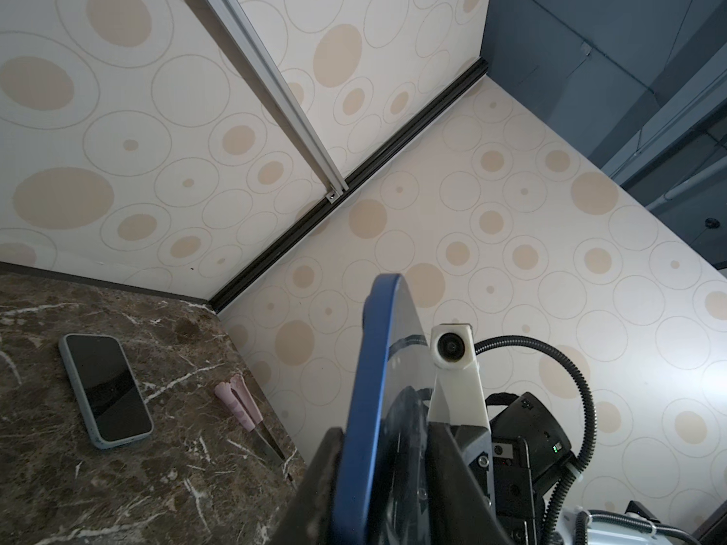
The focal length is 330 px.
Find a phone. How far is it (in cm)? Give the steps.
Position in the image: (118, 420)
Edge pixels: (87, 334), (126, 443)
Size in the image = sqrt((126 - 87)^2 + (443 - 334)^2) = 116 px
Physical size: about 15.0 cm
Depth = focal length * physical size / size in the image = 330 * 15.0 / 116 = 42.7 cm
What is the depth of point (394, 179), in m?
0.861
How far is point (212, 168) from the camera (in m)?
0.571
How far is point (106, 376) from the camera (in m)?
0.423
